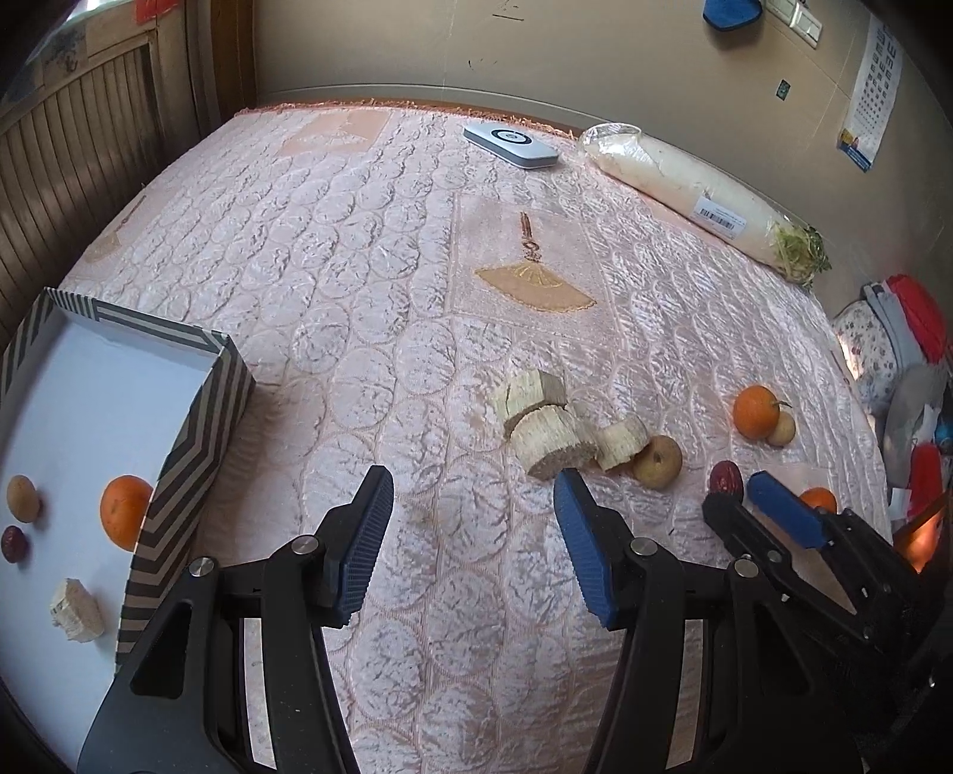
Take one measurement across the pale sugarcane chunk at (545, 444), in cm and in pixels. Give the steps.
True size ≈ 2.9 cm
Edge pixels: (519, 459), (582, 424)
Apparent size = √((582 − 519)² + (459 − 424)²) = 72 px
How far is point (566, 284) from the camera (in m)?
0.223
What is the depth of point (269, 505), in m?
0.128
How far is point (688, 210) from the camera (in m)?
0.303
